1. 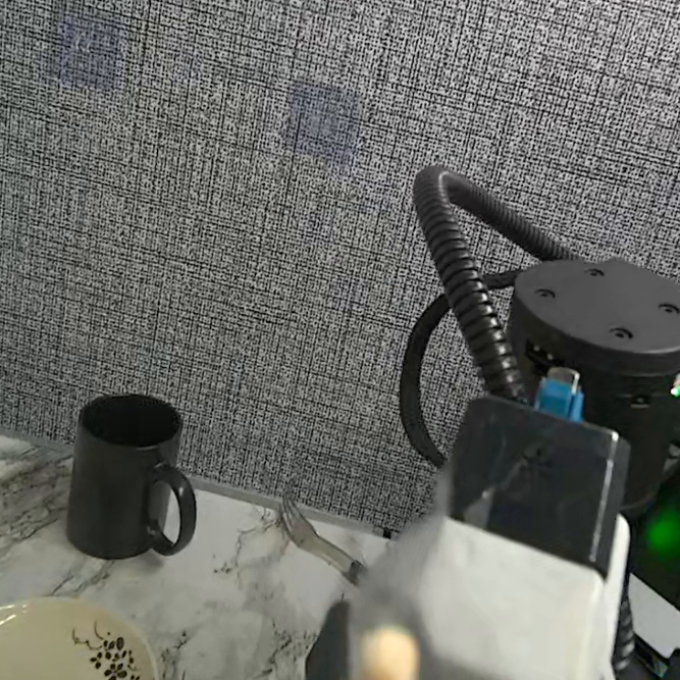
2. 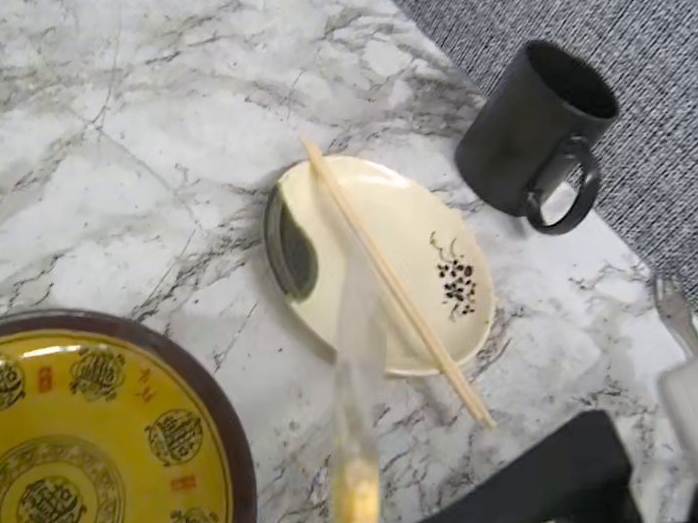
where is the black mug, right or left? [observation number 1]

left

